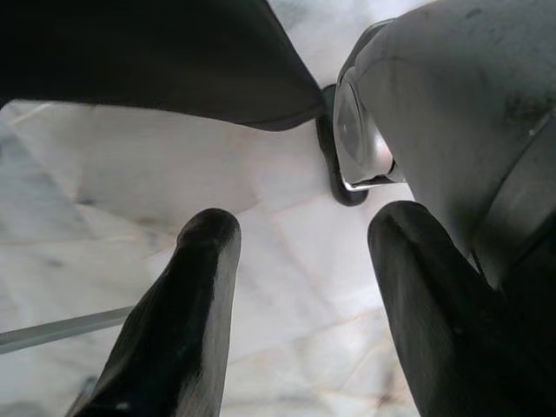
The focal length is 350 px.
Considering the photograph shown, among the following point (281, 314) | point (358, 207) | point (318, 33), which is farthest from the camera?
point (281, 314)

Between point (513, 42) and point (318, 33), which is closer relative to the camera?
point (513, 42)

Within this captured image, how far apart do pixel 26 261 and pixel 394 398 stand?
0.827m

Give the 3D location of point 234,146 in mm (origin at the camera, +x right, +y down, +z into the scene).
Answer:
(-73, -105, 573)

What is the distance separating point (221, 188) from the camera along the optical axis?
1.970 ft

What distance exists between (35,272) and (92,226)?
20.6 cm

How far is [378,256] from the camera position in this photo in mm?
101

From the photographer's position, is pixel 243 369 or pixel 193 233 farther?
pixel 243 369

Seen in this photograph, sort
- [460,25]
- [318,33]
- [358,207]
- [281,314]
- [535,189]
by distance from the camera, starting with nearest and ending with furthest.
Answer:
[535,189], [460,25], [318,33], [358,207], [281,314]

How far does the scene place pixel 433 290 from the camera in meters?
0.067

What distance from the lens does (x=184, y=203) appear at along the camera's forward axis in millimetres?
615

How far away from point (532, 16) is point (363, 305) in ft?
2.052

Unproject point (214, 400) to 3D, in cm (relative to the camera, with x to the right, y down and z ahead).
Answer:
(-1.3, 4.0, 7.3)

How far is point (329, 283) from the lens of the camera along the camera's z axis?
65.1 cm

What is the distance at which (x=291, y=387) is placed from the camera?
2.444 feet

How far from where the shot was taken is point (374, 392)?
0.739 meters

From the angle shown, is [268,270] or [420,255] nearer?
[420,255]

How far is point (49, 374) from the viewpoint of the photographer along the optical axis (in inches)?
32.45

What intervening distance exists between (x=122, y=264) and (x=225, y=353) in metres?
0.656

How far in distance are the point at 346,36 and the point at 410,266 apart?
0.515 m

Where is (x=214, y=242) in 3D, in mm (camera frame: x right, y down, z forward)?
(-15, 7, 80)

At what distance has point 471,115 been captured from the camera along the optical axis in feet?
0.310

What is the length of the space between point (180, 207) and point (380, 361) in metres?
0.501
